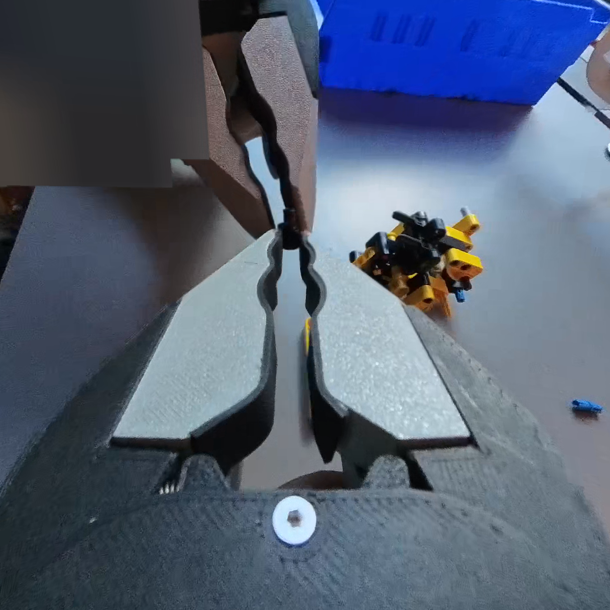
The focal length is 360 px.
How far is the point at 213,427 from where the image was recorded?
6.7cm

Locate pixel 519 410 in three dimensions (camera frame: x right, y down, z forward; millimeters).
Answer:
(41, 19, 73)

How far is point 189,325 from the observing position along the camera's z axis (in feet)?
0.290

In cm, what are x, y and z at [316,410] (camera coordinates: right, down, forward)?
(0.2, 2.2, 8.0)

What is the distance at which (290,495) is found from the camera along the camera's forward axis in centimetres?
5.6

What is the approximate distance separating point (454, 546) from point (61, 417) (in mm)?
67

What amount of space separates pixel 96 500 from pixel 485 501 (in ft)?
0.195

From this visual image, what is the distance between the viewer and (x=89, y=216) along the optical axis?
0.224 m

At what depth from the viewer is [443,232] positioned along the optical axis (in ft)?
0.606

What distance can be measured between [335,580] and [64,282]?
0.209 meters

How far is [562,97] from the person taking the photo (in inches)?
17.98

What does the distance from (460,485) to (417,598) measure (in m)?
0.020

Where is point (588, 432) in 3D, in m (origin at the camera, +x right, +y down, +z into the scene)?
(0.152, 0.066, 0.210)

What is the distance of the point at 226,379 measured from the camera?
7.6 cm

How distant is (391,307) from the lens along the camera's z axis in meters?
0.096

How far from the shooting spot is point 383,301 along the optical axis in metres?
0.099
